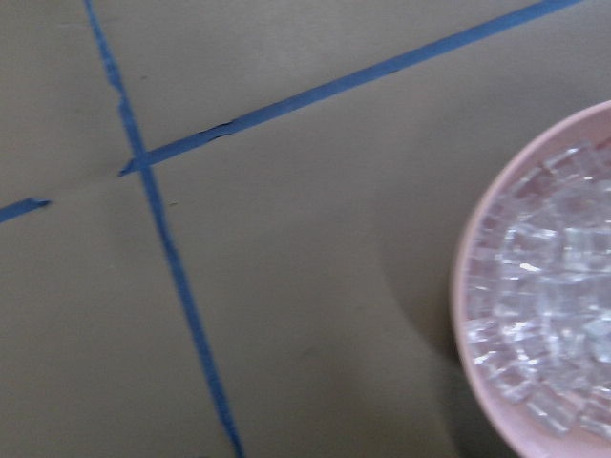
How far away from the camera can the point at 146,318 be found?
32.1cm

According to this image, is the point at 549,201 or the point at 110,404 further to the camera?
the point at 110,404

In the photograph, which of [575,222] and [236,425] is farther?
[236,425]

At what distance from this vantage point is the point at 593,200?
25.5 cm

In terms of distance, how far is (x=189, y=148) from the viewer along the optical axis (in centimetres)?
32.2

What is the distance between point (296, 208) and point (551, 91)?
0.648 ft

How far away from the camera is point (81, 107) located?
32.7 cm

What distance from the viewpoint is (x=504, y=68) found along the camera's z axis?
31.2 cm

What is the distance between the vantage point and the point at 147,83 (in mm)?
325

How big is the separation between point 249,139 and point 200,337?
0.147 meters

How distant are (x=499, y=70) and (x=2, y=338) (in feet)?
1.349

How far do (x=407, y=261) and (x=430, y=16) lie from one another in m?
0.176

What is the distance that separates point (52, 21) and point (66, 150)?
0.099 meters

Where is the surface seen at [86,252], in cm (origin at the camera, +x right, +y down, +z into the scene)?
(-16.2, 1.8, 32.4)

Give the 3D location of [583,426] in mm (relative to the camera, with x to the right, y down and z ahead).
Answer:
(163, 117, 258)

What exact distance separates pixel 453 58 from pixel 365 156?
0.307ft

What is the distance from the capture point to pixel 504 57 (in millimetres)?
312

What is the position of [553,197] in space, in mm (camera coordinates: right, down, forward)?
(145, -18, 260)

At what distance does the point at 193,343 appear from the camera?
0.319 m

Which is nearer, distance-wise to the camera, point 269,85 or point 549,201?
point 549,201

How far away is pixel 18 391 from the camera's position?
0.325 m
